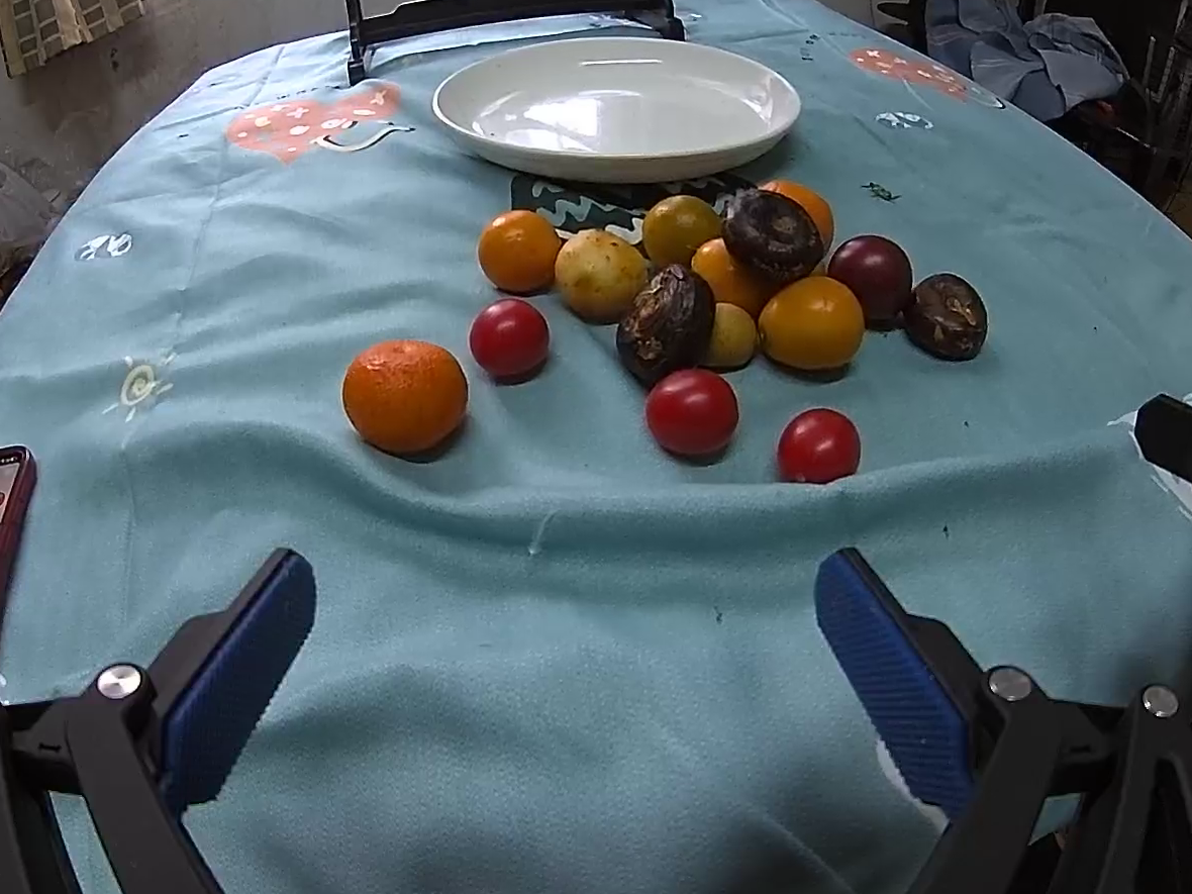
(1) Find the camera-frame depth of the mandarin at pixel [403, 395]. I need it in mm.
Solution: 203
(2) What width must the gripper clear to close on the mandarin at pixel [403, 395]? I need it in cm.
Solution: 4.5
